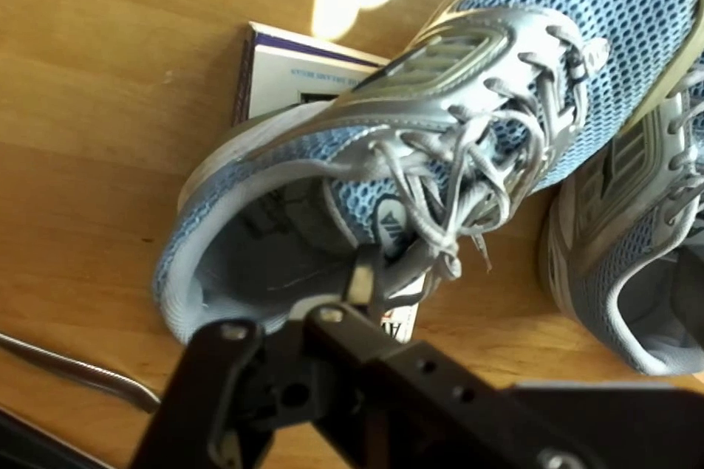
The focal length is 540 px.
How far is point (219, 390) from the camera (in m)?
0.091
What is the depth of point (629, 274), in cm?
27.4
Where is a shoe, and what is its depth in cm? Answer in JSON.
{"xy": [402, 167], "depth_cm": 16.9}
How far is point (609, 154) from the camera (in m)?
0.273
